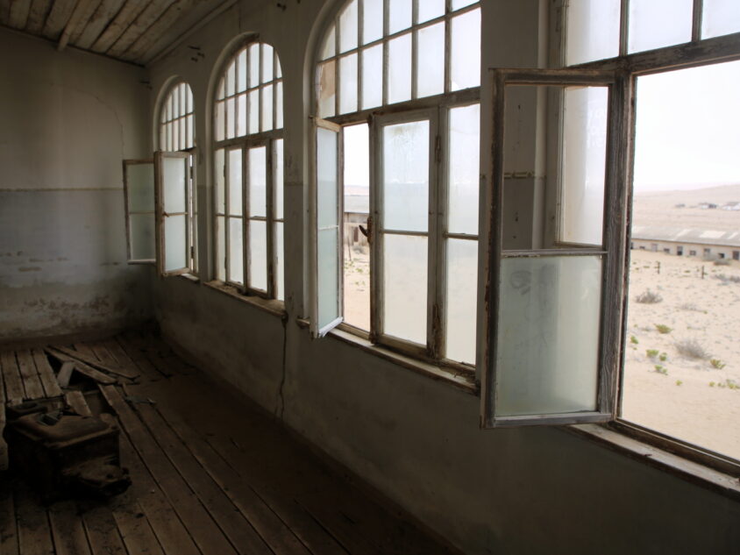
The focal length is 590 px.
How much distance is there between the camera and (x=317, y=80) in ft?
12.3

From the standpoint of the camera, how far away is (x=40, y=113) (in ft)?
20.8

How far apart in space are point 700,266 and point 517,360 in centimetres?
69

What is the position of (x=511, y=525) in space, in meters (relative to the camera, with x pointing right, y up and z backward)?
(0.60, -1.05, -2.52)

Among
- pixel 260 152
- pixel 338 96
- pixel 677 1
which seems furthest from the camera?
pixel 260 152

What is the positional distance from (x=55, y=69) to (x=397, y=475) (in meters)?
5.89

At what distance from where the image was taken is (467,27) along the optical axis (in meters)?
2.64

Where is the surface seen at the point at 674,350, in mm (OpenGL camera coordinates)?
(1079, -258, -2129)

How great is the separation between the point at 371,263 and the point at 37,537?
2271 mm

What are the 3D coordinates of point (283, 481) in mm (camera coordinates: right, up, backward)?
(-532, -1256, -3611)

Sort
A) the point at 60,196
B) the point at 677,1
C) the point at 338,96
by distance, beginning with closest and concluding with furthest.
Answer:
the point at 677,1 < the point at 338,96 < the point at 60,196

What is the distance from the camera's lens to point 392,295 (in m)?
3.29

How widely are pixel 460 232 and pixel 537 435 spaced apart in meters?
0.97

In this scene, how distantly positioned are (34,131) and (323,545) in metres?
5.62

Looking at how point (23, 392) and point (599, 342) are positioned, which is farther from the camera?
point (23, 392)

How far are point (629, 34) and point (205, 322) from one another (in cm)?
446

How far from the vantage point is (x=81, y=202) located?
6.69 meters

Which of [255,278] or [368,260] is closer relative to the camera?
[368,260]

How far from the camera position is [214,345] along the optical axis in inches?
212

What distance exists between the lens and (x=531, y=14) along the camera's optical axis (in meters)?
2.22

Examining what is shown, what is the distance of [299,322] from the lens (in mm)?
3901

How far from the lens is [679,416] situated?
208cm

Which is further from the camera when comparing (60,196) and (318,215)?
(60,196)
